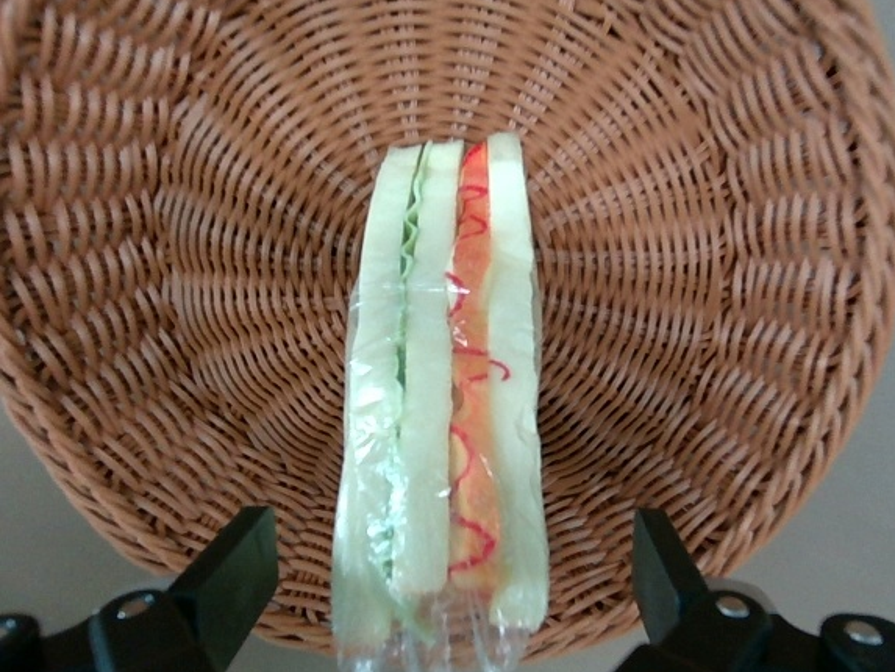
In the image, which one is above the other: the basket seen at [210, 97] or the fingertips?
the basket seen at [210, 97]
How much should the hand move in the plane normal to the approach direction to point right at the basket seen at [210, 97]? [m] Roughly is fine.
left by 0.09 m; up by 0.12 m
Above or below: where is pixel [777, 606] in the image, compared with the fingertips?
below
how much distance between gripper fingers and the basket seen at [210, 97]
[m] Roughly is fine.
roughly 0.17 m
